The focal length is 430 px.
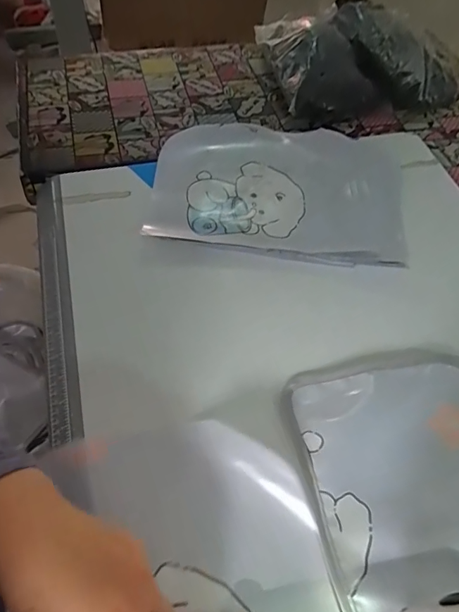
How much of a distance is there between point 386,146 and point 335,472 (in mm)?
463

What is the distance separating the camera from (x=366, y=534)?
342 millimetres

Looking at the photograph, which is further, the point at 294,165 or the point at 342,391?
the point at 294,165

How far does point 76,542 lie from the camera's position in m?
0.235

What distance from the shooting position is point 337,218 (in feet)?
1.754

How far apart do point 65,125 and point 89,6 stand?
2.074 metres

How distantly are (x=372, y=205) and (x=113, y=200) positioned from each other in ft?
1.035

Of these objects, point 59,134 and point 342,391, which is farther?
point 59,134

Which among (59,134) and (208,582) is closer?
(208,582)

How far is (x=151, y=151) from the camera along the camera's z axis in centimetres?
59.3

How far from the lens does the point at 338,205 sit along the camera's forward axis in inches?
21.91

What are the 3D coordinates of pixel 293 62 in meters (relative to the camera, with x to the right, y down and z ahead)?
(0.087, -0.351, 0.673)

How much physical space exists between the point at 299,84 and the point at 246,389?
0.467 metres

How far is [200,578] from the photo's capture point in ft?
1.018

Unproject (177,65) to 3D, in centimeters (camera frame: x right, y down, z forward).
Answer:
(-8.7, -38.3, 72.0)

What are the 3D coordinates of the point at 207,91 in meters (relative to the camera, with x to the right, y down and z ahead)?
(-0.038, -0.324, 0.688)

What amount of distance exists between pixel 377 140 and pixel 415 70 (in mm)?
108

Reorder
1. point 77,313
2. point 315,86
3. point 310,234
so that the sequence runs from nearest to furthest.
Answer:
1. point 77,313
2. point 310,234
3. point 315,86

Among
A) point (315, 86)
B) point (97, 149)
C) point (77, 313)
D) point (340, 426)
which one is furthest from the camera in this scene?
point (315, 86)

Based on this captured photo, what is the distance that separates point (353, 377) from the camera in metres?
0.413

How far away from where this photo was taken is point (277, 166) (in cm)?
58.6

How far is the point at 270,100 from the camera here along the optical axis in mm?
694

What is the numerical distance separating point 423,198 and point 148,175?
0.344 m
